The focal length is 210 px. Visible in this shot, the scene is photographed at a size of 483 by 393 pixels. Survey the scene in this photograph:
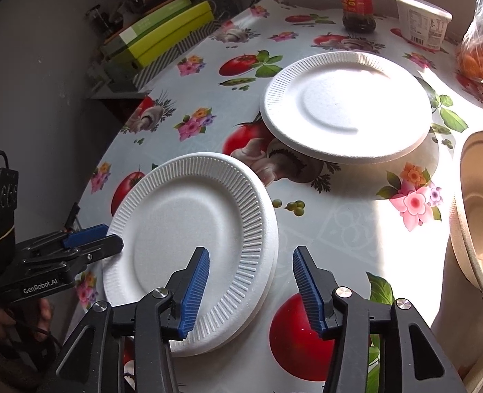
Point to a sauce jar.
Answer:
(356, 1)

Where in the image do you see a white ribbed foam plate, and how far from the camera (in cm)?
(188, 232), 17.5 cm

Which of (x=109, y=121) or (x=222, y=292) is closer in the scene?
(x=222, y=292)

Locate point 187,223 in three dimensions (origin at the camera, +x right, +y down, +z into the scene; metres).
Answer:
(-0.047, 0.024, 0.179)

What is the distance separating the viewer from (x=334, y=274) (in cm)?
12.2

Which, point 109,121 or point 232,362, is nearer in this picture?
point 232,362

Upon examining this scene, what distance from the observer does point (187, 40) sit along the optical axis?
43.1cm

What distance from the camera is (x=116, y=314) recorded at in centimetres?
6.6

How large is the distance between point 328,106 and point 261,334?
0.204 m

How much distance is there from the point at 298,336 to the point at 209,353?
0.219 feet

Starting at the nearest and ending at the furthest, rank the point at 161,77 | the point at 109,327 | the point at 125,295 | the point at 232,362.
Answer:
the point at 109,327 < the point at 232,362 < the point at 125,295 < the point at 161,77

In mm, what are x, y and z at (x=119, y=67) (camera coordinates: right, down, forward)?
(-340, -354, 428)

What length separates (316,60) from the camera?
210 mm

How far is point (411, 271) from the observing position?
10.0 cm

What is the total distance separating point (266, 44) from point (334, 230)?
339mm

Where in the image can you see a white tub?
(425, 22)

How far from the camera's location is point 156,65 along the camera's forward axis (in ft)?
1.339

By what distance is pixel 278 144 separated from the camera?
0.610 ft

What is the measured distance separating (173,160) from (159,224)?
0.065 m

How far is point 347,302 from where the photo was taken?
0.219 feet
